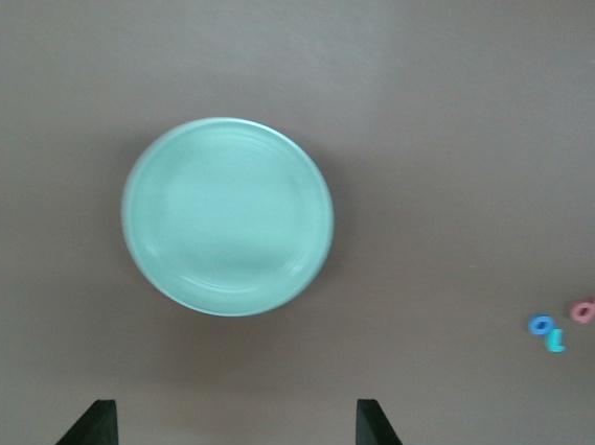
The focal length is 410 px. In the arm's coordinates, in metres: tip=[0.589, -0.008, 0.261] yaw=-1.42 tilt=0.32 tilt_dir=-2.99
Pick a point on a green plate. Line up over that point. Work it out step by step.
Green plate: at (227, 217)
Going straight down, the gripper lands at: (252, 212)
Gap right in the picture ≈ -0.025 m
Gap up in the picture ≈ -0.004 m
Picture right, in the arm's axes = (cos(yaw), sin(yaw)) = (cos(-1.42), sin(-1.42)) = (0.150, -0.989)
Picture up, in the arm's axes = (-sin(yaw), cos(yaw)) = (0.989, 0.150)
Move = gap right × picture right + gap up × picture up = -0.025 × (0.150, -0.989) + (-0.004) × (0.989, 0.150) = (-0.008, 0.024) m
Target = tip + move = (0.589, -0.008) + (-0.008, 0.024) = (0.581, 0.016) m
Distance to move = √((-0.008)² + 0.024²) = 0.025 m
Already lined up (within 0.02 m)? 0.025 ≥ 0.02, so no
